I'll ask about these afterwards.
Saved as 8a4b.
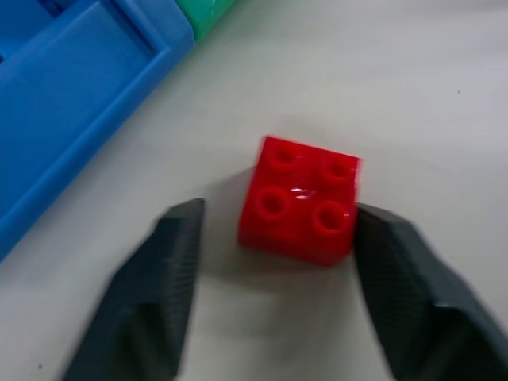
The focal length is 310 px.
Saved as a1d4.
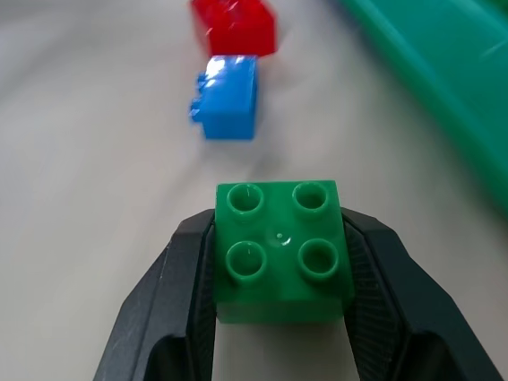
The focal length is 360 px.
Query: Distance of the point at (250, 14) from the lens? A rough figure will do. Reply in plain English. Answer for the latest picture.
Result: Maybe 15 centimetres.
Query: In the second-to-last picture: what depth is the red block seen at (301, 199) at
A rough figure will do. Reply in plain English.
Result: Estimated at 9 centimetres.
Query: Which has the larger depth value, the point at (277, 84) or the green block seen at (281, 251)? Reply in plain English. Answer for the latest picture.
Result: That's the point at (277, 84).
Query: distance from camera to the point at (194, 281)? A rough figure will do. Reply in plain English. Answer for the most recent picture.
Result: I'd say 6 centimetres.
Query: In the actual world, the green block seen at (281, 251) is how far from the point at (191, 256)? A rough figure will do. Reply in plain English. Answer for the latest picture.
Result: The distance is about 2 centimetres.
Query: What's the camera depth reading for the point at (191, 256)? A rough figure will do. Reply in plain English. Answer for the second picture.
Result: Its depth is about 7 centimetres.
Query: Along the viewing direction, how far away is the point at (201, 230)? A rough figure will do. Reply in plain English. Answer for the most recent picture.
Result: I'd say 8 centimetres.
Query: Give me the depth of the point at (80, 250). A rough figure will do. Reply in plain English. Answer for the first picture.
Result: The point at (80, 250) sits about 10 centimetres away.
